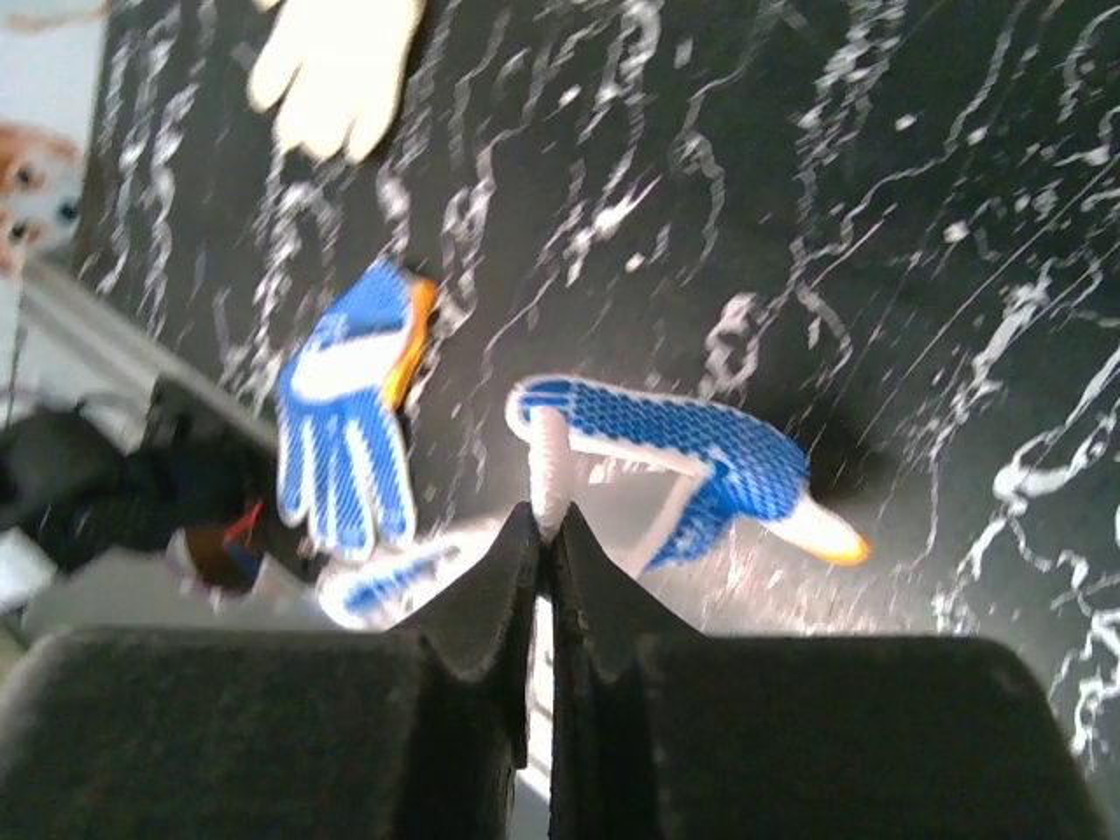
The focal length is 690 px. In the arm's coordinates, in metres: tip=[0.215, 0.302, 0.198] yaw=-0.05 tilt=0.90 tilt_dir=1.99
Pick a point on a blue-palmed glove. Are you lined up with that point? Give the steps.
Blue-palmed glove: pixel (674, 457)
Where the gripper would land if it went straight down: (679, 468)
Offset right in the image: about -0.001 m
Offset up in the image: about 0.003 m
Image right, in the arm's axes = (cos(yaw), sin(yaw)) = (cos(-0.05), sin(-0.05)) = (0.999, -0.050)
Image up, in the arm's axes = (-sin(yaw), cos(yaw)) = (0.050, 0.999)
Move = offset right * image right + offset up * image up = -0.001 * (0.999, -0.050) + 0.003 * (0.050, 0.999) = (-0.001, 0.003) m
Target = tip + move = (0.215, 0.302) + (-0.001, 0.003) = (0.214, 0.305) m
Distance to move = sqrt((-0.001)^2 + 0.003^2) = 0.003 m
Lined up (within 0.02 m)? 0.003 < 0.02, so yes
